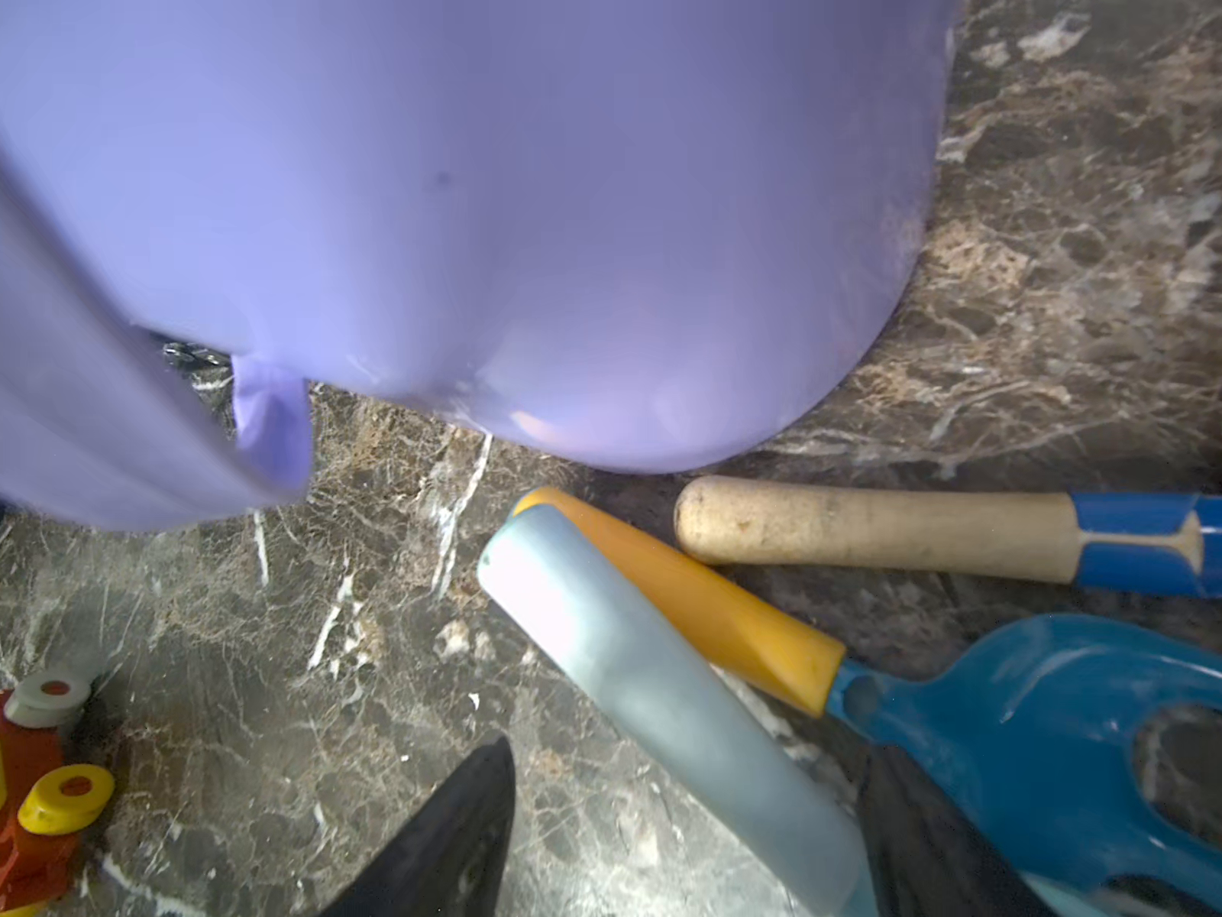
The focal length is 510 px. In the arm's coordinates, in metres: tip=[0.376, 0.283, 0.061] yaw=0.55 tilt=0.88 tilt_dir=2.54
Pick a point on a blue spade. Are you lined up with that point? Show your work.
Blue spade: at (876, 525)
Spot straight below the gripper: (711, 752)
Error right in the picture ≈ 0.036 m
Error up in the picture ≈ 0.045 m
Picture right, in the arm's axes = (cos(yaw), sin(yaw)) = (cos(0.55), sin(0.55)) = (0.853, 0.523)
Picture up, in the arm's axes = (-sin(yaw), cos(yaw)) = (-0.523, 0.853)
Move = error right · picture right + error up · picture up = 0.036 · (0.853, 0.523) + 0.045 · (-0.523, 0.853) = (0.007, 0.057) m
New position = tip + move = (0.376, 0.283) + (0.007, 0.057) = (0.383, 0.340) m
Distance to move = √(0.007² + 0.057²) = 0.057 m
Lined up (within 0.02 m)? 0.057 ≥ 0.02, so no
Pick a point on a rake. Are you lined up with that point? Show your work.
Rake: at (1025, 716)
Spot straight below the gripper: (711, 752)
Error right in the picture ≈ 0.059 m
Error up in the picture ≈ 0.007 m
Picture right, in the arm's axes = (cos(yaw), sin(yaw)) = (cos(0.55), sin(0.55)) = (0.853, 0.523)
Picture up, in the arm's axes = (-sin(yaw), cos(yaw)) = (-0.523, 0.853)
Move = error right · picture right + error up · picture up = 0.059 · (0.853, 0.523) + 0.007 · (-0.523, 0.853) = (0.047, 0.037) m
New position = tip + move = (0.376, 0.283) + (0.047, 0.037) = (0.423, 0.320) m
Distance to move = √(0.047² + 0.037²) = 0.060 m
Lined up (within 0.02 m)? 0.060 ≥ 0.02, so no
